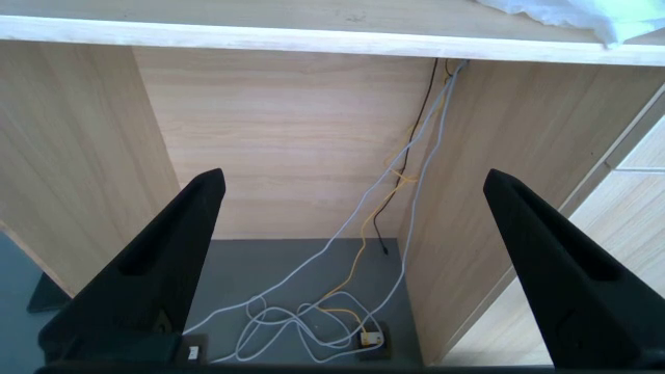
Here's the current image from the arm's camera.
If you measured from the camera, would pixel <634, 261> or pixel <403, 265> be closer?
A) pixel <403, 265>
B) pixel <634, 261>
B)
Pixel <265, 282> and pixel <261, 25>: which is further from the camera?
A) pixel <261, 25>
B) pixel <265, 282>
B)
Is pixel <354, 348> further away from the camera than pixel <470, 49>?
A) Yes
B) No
A)
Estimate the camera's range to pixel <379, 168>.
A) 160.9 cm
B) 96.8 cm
B)
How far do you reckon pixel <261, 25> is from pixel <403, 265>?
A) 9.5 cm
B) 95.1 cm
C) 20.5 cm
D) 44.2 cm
B)
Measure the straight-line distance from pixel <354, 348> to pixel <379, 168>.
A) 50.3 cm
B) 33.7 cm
A)
